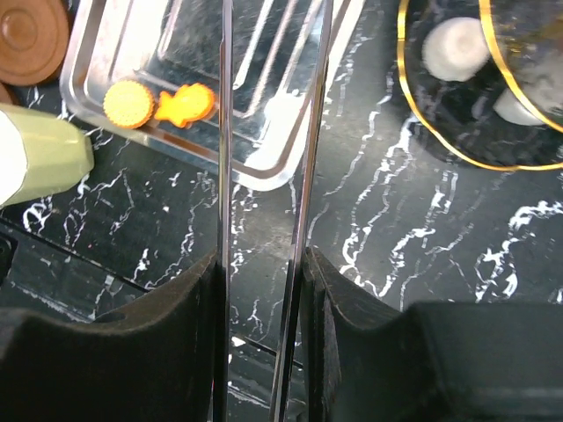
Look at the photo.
- required jaw opening for the round yellow cake at column 128, row 102: 5.0 centimeters
- depth reading for the fish-shaped orange cake at column 185, row 103: 34.1 centimeters
- estimated depth of the round yellow cake at column 128, row 102: 34.5 centimeters
- straight-line distance the tray at column 132, row 44 to the round yellow cake at column 128, row 102: 6.2 centimeters
